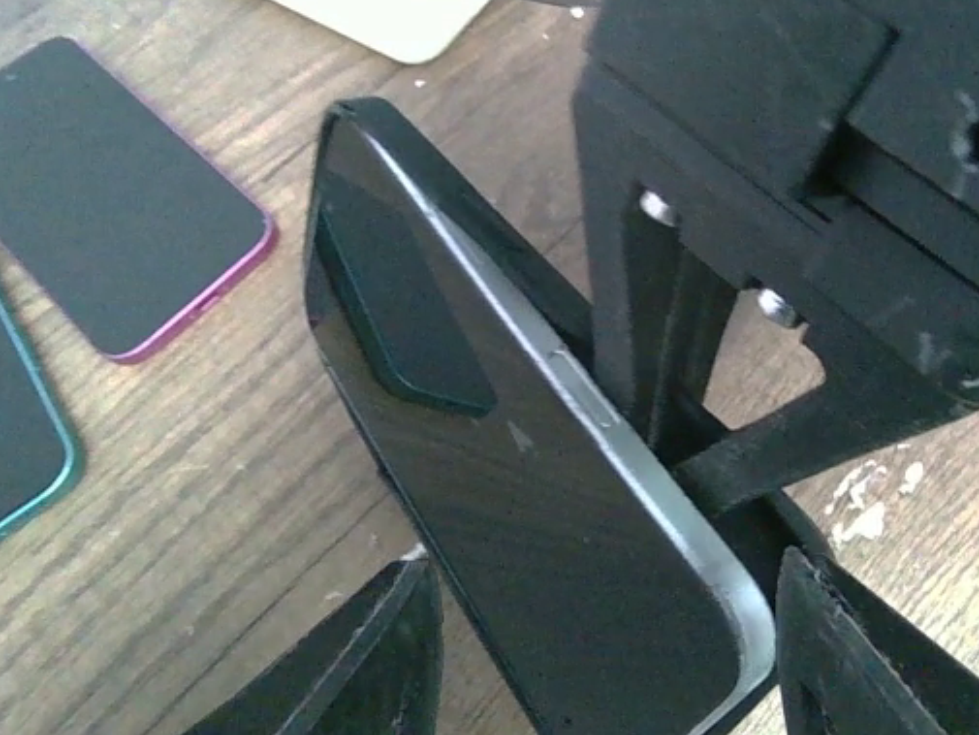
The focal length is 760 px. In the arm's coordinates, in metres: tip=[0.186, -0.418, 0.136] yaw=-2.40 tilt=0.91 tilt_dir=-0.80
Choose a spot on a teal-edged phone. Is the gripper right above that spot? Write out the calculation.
Teal-edged phone: at (30, 454)
Spot straight below the gripper: (618, 632)
Error right in the picture: about -0.183 m
Error up in the picture: about 0.059 m
Picture right, in the arm's axes = (cos(yaw), sin(yaw)) = (cos(-2.40), sin(-2.40)) = (-0.737, -0.675)
Picture up, in the arm's axes = (-sin(yaw), cos(yaw)) = (0.675, -0.737)
Move = error right * picture right + error up * picture up = -0.183 * (-0.737, -0.675) + 0.059 * (0.675, -0.737) = (0.175, 0.080) m
Goal = tip + move = (0.186, -0.418) + (0.175, 0.080) = (0.361, -0.338) m
Distance to move = sqrt(0.175^2 + 0.080^2) = 0.192 m
Lined up (within 0.02 m)? 0.192 >= 0.02, so no
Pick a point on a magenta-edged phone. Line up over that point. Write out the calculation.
Magenta-edged phone: at (125, 223)
Spot straight below the gripper: (618, 632)
Error right in the picture: about -0.175 m
Error up in the picture: about 0.142 m
Picture right, in the arm's axes = (cos(yaw), sin(yaw)) = (cos(-2.40), sin(-2.40)) = (-0.737, -0.675)
Picture up, in the arm's axes = (-sin(yaw), cos(yaw)) = (0.675, -0.737)
Move = error right * picture right + error up * picture up = -0.175 * (-0.737, -0.675) + 0.142 * (0.675, -0.737) = (0.225, 0.013) m
Goal = tip + move = (0.186, -0.418) + (0.225, 0.013) = (0.411, -0.405) m
Distance to move = sqrt(0.225^2 + 0.013^2) = 0.225 m
Lined up before the move (within 0.02 m)? 0.225 >= 0.02, so no
